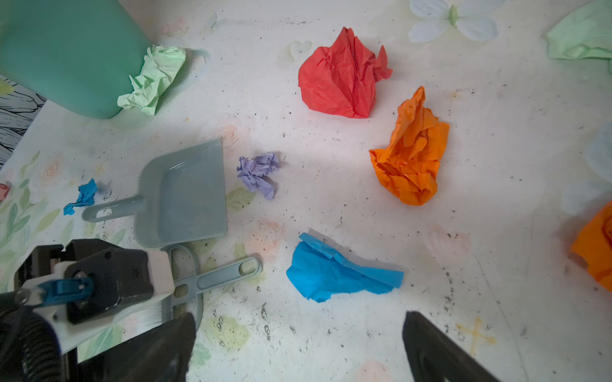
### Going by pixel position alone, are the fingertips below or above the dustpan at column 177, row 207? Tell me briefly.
In the picture, the fingertips are below the dustpan at column 177, row 207.

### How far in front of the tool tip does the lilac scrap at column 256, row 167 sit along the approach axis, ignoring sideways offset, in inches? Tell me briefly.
Estimated 6.8 in.

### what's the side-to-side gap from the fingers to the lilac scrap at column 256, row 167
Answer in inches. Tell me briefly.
Roughly 1.9 in to the left.

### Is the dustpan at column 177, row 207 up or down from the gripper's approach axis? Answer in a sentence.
To aim directly at the dustpan at column 177, row 207, the end effector must shift, in its own frame, down.

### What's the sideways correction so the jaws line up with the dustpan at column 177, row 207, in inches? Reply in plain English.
For the dustpan at column 177, row 207: 6.4 in to the left.

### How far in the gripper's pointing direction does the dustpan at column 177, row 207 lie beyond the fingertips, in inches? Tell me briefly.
7.7 in or so.

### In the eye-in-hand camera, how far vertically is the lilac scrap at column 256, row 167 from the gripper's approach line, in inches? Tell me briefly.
Approximately 0.4 in up.

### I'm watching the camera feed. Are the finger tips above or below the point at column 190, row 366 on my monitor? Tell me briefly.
The finger tips appear above the point at column 190, row 366 in the 2D image.

